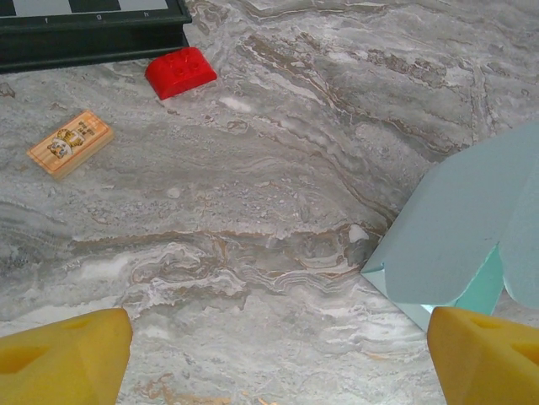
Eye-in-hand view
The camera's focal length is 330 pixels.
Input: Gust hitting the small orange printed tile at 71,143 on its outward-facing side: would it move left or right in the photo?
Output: right
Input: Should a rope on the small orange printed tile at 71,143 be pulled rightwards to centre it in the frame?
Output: yes
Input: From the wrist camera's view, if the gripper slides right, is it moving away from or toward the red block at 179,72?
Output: away from
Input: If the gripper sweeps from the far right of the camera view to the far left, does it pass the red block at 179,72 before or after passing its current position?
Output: after
